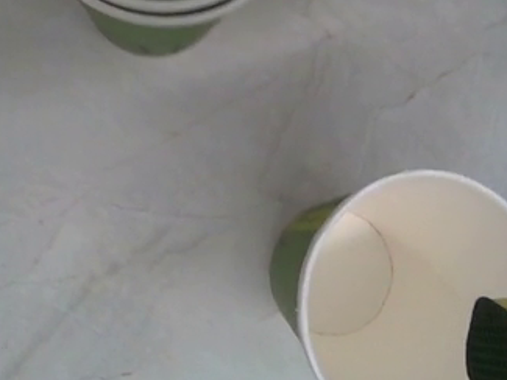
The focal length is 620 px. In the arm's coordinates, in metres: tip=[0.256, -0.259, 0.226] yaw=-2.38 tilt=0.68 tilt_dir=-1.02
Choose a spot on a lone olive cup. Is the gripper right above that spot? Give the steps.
Lone olive cup: at (420, 306)
Going straight down, the gripper lands at: (155, 264)
Gap right in the picture: about 0.117 m
Gap up in the picture: about -0.021 m
Picture right, in the arm's axes = (cos(yaw), sin(yaw)) = (cos(-2.38), sin(-2.38)) = (-0.724, -0.690)
Picture up, in the arm's axes = (-sin(yaw), cos(yaw)) = (0.690, -0.724)
Move = gap right * picture right + gap up * picture up = 0.117 * (-0.724, -0.690) + (-0.021) * (0.690, -0.724) = (-0.099, -0.066) m
Target = tip + move = (0.256, -0.259) + (-0.099, -0.066) = (0.157, -0.325) m
Distance to move = sqrt((-0.099)^2 + (-0.066)^2) = 0.119 m
Lined up (within 0.02 m)? 0.119 >= 0.02, so no
